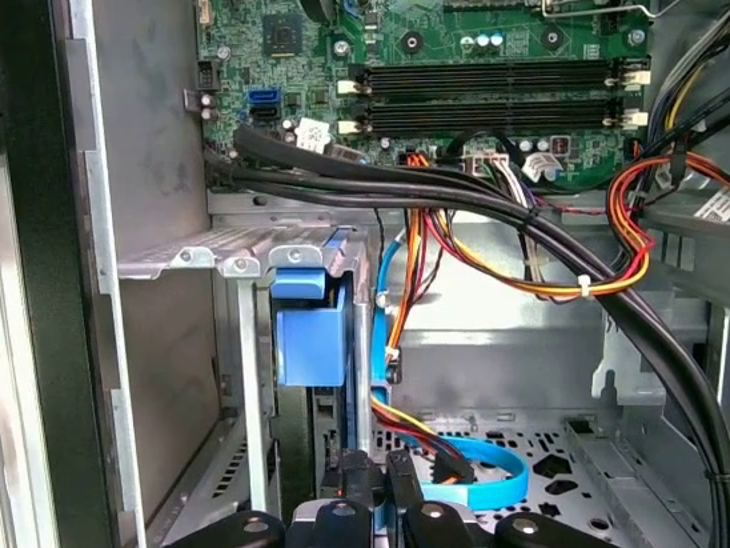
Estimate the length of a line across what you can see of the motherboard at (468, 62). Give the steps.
Actual size ≈ 23.8 cm
Opposite edges: (199, 62), (646, 62)
Size in the image = 646 - 199 = 447 px
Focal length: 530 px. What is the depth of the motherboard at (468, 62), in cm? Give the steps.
Distance from the camera = focal length * actual size / size in the image = 530 * 23.8 / 447 = 28.2 cm
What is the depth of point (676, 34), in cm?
28.4
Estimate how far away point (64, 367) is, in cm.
16.4
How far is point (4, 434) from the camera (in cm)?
36.9
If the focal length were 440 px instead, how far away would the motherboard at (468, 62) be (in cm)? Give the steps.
Distance from the camera = focal length * actual size / size in the image = 440 * 23.8 / 447 = 23.4 cm
